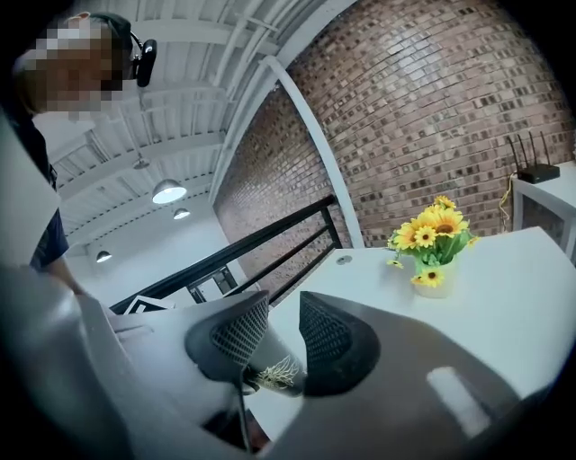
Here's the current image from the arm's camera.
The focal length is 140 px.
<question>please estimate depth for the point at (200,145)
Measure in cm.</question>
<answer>193.2</answer>
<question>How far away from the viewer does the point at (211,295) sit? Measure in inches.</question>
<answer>156.4</answer>
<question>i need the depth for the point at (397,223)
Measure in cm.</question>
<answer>87.2</answer>
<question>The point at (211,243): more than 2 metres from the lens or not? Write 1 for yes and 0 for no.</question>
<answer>1</answer>
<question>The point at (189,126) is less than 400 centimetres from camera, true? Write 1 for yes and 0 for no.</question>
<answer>1</answer>
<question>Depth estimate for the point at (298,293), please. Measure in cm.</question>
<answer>43.1</answer>
